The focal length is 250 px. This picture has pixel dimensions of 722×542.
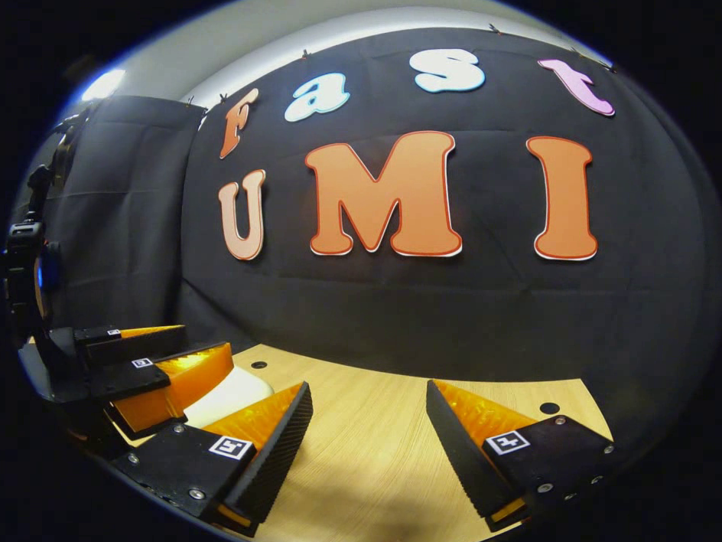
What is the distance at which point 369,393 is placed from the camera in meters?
0.546

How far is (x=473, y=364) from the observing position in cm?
52.1

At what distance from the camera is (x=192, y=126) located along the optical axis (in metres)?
0.839

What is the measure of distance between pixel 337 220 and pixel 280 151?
0.327 metres

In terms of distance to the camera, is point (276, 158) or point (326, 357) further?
point (326, 357)

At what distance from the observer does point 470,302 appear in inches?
18.97

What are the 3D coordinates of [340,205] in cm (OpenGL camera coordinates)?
(-4.7, 17.2, -55.2)

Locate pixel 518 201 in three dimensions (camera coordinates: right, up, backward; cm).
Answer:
(30.5, 15.5, -39.0)

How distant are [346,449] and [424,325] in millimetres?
356

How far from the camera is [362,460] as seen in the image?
31.9cm

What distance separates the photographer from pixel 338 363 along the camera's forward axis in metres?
0.705

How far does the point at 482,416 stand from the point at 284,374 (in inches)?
26.82

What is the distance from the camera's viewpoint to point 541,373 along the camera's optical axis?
1.458 feet

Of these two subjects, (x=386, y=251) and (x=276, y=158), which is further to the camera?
(x=276, y=158)

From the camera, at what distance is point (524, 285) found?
42.3 cm

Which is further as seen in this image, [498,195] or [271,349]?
[271,349]

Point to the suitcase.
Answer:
[226,393]

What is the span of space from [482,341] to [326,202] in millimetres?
522
